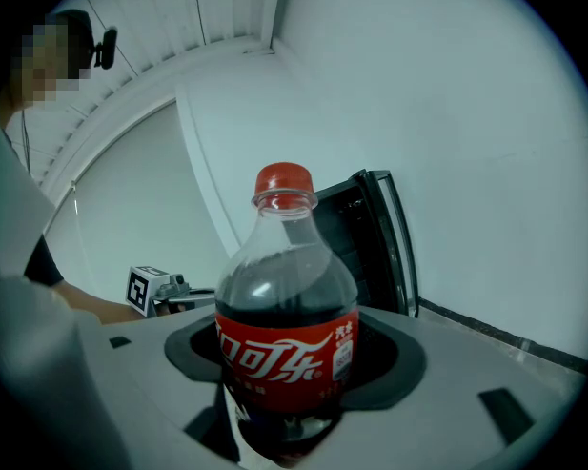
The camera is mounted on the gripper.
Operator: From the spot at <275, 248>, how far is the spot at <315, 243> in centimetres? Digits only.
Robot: 2.8
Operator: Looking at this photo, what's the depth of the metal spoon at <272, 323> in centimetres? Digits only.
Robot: can't see any metal spoon
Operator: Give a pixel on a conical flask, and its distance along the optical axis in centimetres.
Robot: not in the image
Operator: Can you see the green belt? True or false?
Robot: false
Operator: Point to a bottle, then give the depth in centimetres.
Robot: <287, 315>, 7.7 cm
